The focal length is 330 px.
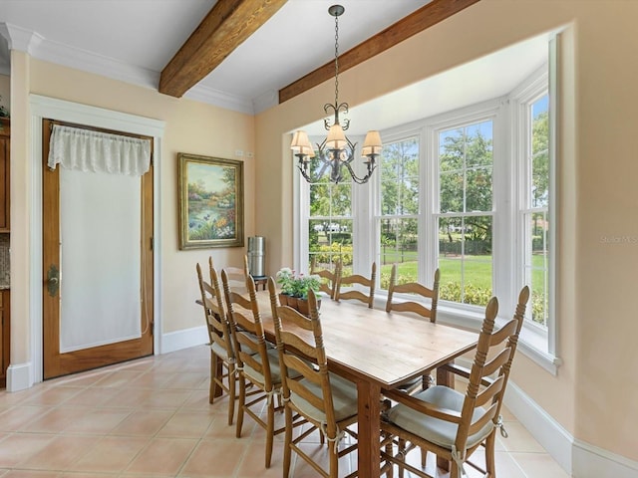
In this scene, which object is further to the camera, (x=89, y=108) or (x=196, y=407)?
(x=89, y=108)

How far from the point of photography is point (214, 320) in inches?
91.6

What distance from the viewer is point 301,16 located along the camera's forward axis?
97.4 inches

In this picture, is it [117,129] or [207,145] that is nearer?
[117,129]

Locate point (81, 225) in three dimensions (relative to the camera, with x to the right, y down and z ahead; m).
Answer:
(-2.26, -0.13, 3.11)

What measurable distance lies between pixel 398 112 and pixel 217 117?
2.16 m

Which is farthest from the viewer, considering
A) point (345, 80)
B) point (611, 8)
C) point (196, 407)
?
point (345, 80)

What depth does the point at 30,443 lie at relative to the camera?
2066 millimetres

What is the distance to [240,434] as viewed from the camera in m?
2.15

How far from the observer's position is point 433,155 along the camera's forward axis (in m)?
3.27

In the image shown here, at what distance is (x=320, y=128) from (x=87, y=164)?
2351mm

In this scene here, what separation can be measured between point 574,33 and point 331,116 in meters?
1.97

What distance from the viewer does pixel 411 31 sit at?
2.53 meters

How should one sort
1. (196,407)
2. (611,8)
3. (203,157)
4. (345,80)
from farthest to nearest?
(203,157) → (345,80) → (196,407) → (611,8)

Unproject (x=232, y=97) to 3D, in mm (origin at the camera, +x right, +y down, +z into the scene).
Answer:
(-1052, -1733, 3988)

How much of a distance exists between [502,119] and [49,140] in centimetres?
399

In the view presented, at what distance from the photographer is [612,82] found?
1.67 m

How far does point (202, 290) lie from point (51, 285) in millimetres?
1637

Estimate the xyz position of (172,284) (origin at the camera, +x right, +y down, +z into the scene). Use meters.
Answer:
(-1.63, 0.51, 3.65)

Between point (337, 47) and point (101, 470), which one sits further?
point (337, 47)

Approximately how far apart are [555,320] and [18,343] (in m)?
4.04

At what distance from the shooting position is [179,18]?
2.50 m

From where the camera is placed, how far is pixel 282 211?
3.87 meters
